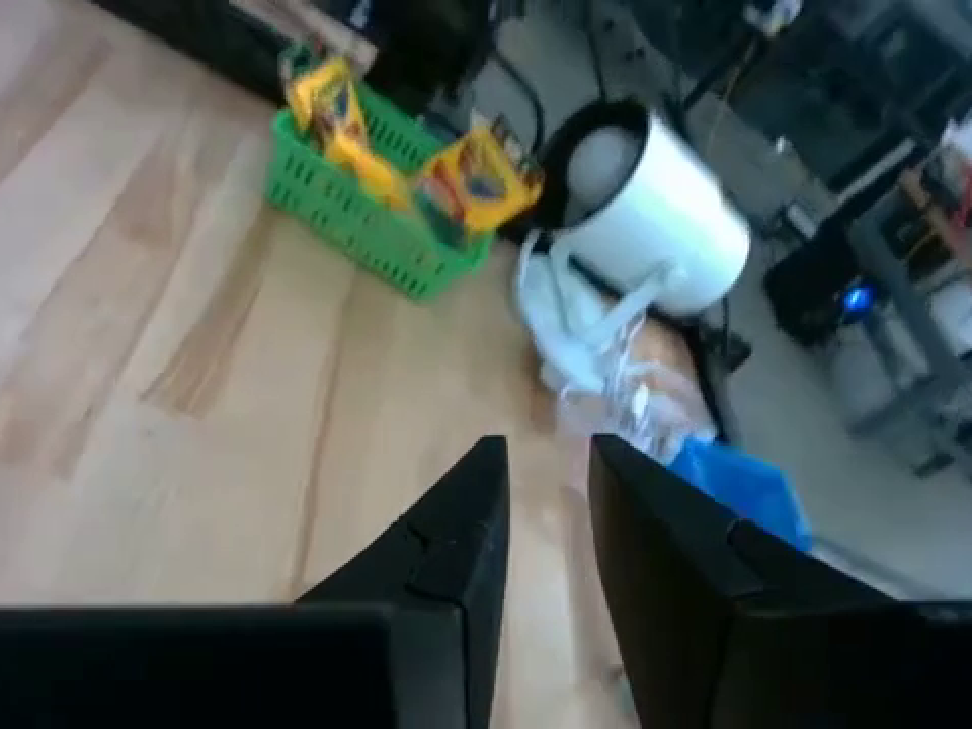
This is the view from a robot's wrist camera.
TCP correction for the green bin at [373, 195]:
9 centimetres left / 1 centimetre up.
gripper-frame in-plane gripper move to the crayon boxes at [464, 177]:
4 centimetres left / 1 centimetre up.
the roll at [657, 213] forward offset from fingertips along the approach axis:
35 centimetres.
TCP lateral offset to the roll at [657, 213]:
9 centimetres right.
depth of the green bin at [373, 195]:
40 centimetres.
